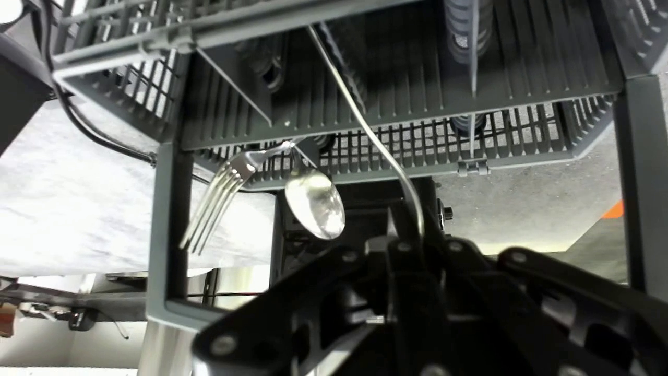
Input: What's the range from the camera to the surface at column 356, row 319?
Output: The surface at column 356, row 319 sits about 12.3 cm away.
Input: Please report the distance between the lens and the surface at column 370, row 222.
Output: Its depth is about 55.2 cm.
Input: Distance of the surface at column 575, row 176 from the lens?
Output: It's 54.8 cm away.
